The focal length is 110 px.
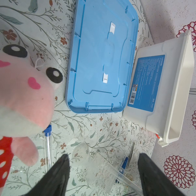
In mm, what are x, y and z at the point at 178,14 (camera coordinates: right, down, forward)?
(334, -323, 425)

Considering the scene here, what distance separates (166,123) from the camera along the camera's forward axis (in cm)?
29.3

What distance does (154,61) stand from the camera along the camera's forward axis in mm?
367

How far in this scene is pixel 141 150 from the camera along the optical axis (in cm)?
62.1

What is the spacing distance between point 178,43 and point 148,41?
0.660 feet

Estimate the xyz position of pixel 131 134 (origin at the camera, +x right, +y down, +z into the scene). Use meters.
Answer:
(0.158, 0.160, 0.509)

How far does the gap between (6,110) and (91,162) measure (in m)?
0.296

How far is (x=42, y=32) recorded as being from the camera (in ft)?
0.703

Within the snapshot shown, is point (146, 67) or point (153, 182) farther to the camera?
point (146, 67)

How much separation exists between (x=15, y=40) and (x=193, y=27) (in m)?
0.635

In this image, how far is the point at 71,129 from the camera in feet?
0.942

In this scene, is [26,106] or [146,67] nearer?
[26,106]

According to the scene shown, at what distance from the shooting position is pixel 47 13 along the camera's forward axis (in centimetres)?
21.5

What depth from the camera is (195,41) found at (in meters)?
0.488

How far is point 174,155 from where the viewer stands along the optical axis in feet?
2.401

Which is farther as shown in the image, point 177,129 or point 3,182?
point 177,129

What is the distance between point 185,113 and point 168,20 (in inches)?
25.04
